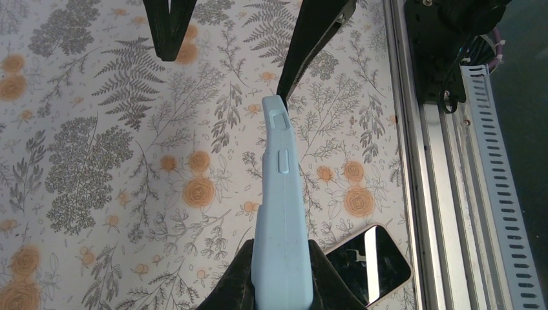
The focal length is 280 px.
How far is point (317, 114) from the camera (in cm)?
39.7
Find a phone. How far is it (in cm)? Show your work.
Pixel: (368, 261)
Endpoints: (353, 238), (389, 293)
Size in the image = √((389 − 353)² + (293 − 238)²) = 66 px
Actual size ≈ 7.1 cm
Distance from the camera = focal length × actual size / size in the image = 280 × 7.1 / 66 = 30.1 cm
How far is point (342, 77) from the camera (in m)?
0.421
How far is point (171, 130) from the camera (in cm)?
37.6
